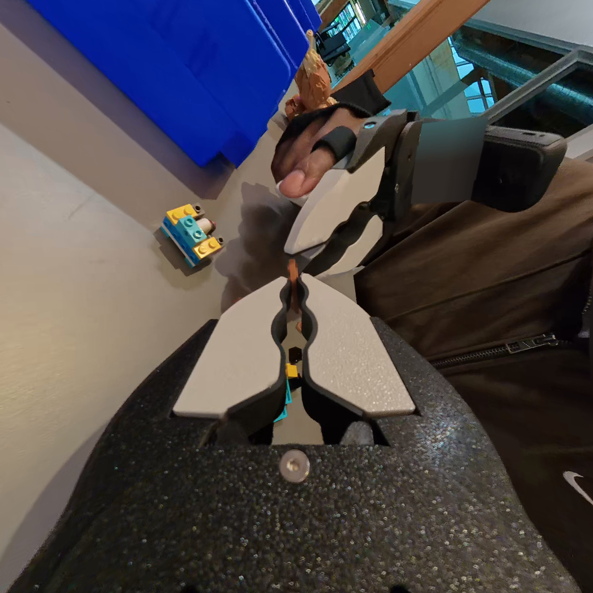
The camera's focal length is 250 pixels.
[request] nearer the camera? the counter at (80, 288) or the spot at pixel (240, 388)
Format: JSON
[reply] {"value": "spot at pixel (240, 388)"}
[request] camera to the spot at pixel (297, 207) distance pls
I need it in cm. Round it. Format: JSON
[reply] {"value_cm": 33}
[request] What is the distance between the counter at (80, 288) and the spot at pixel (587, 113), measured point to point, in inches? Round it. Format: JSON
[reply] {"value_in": 159}
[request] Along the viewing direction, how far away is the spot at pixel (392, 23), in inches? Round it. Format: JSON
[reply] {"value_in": 184}
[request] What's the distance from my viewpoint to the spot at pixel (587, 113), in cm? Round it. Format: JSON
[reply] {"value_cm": 236}
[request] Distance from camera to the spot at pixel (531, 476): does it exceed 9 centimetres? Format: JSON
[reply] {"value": true}
